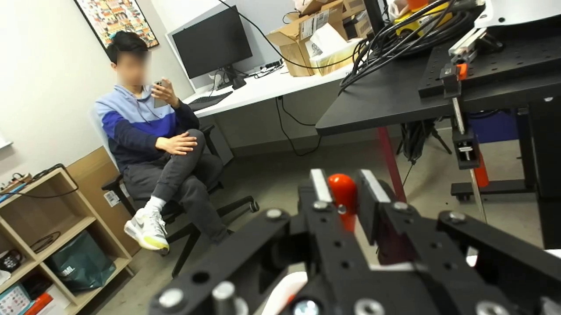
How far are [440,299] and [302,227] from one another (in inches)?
2.15

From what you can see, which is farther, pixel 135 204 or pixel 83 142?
pixel 83 142

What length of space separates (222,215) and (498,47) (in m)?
1.94

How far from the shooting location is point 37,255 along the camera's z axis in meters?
1.71

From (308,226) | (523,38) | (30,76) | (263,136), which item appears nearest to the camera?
(308,226)

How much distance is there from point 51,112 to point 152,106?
699mm

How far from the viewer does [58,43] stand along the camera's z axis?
2.11 meters

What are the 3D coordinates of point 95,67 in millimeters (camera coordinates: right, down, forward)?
(-1302, -640, 2275)

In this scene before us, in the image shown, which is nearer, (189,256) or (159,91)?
(159,91)

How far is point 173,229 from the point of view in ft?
7.26

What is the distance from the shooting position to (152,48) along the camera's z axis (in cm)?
266.4

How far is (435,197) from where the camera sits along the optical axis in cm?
165.5

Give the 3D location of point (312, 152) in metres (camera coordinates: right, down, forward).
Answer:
(0.274, -0.046, 2.725)

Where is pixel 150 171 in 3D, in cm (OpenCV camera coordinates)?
(-67.6, 7.5, 167.3)

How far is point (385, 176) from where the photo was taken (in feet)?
6.45

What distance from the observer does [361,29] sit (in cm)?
176.5

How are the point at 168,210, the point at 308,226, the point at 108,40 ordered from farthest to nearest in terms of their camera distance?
the point at 108,40
the point at 168,210
the point at 308,226

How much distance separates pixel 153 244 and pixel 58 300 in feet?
3.01

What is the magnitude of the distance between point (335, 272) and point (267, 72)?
230.6 centimetres

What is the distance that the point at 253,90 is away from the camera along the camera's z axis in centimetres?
193.5

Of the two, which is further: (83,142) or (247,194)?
(247,194)

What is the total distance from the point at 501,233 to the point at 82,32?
2723 millimetres

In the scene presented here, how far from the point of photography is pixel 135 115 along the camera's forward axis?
183.1 cm
